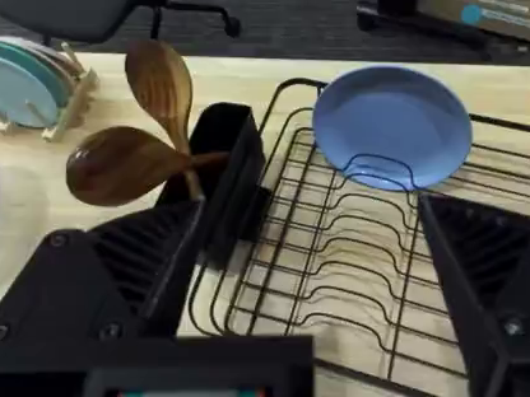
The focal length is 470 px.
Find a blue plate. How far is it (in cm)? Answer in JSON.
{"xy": [390, 117], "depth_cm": 52.8}
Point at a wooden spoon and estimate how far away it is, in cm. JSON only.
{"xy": [124, 160], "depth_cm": 36.2}
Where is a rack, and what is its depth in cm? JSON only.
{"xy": [333, 280], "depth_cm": 52.5}
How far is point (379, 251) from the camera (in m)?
0.540
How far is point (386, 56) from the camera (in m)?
1.943
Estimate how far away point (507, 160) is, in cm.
59.7
